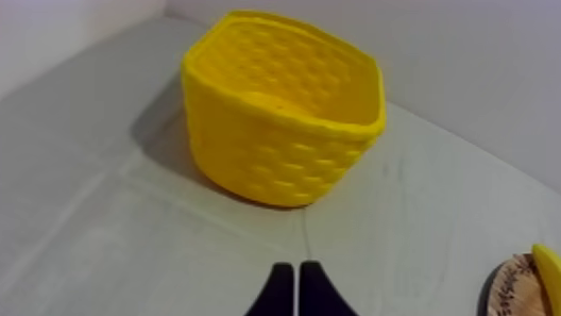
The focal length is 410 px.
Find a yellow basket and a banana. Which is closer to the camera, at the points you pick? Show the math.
Yellow basket: at (267, 140), depth: about 33.9 cm
Banana: at (560, 282), depth: about 41.3 cm
Compare the depths: 33.9 < 41.3
Closer: yellow basket
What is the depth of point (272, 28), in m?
0.484
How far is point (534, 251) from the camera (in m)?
0.453
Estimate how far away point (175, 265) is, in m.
0.329
